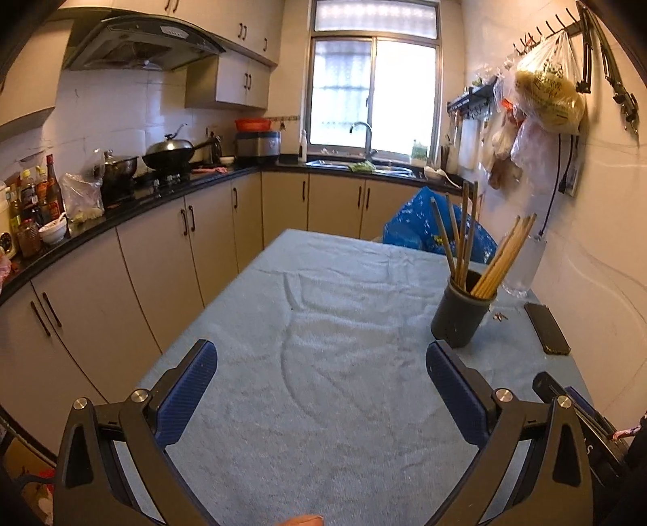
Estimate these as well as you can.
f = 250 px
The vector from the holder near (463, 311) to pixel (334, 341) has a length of 19 cm.
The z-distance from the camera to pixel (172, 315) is 104 cm.
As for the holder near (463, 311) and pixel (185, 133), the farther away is pixel (185, 133).
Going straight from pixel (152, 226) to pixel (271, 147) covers 103 cm.
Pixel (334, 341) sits 34 cm from the camera.
